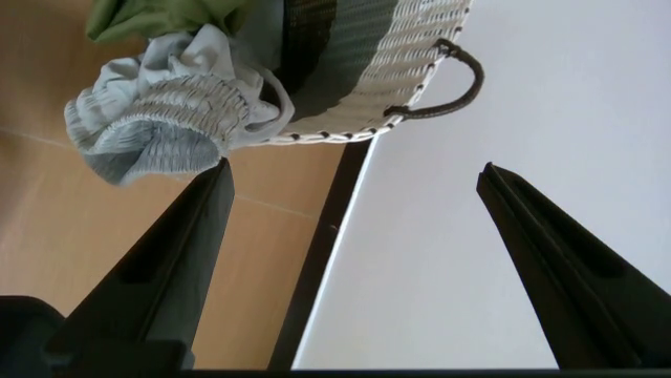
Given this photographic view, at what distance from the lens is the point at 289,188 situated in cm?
92.5

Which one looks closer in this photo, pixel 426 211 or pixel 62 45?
pixel 62 45

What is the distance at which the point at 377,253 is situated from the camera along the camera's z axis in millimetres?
930

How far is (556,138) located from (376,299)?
57.0 cm

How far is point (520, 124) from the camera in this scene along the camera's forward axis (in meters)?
0.76

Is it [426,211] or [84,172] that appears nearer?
[84,172]

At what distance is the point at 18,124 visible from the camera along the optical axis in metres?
0.53

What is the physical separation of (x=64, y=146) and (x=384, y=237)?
72.6 centimetres

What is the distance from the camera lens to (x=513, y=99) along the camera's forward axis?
2.562 feet

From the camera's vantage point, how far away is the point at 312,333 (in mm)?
1001

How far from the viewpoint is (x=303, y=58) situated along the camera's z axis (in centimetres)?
68.1

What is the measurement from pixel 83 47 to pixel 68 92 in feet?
0.26

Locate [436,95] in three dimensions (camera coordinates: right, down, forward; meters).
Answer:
(0.275, -0.259, 0.912)

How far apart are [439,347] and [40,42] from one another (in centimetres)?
94.9

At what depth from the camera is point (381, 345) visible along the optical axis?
2.848ft

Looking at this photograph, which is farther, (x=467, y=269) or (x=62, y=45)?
(x=467, y=269)

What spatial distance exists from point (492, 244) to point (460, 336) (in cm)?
21.6

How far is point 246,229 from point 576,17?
889 mm

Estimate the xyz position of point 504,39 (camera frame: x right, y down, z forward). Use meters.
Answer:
(0.416, -0.371, 0.820)

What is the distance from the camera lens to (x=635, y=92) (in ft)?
2.09

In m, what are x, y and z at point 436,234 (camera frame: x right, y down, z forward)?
(0.250, 0.107, 0.831)
